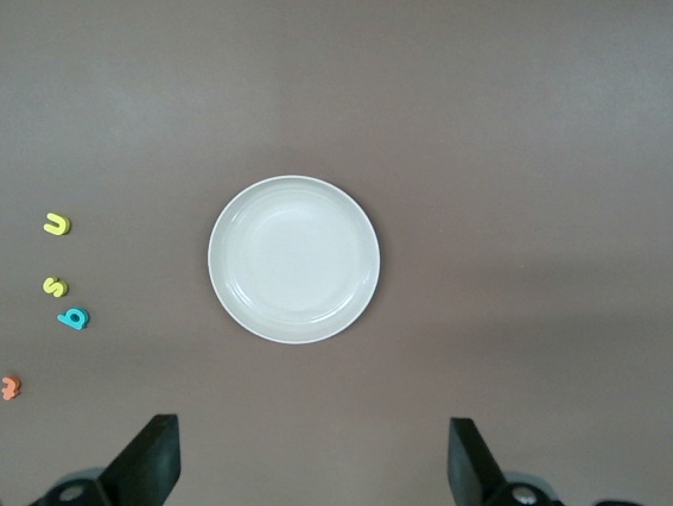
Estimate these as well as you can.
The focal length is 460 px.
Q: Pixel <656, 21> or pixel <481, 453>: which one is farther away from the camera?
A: It would be pixel <656, 21>.
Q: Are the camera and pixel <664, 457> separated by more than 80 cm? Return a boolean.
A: False
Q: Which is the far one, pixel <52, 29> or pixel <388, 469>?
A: I'd go with pixel <388, 469>.
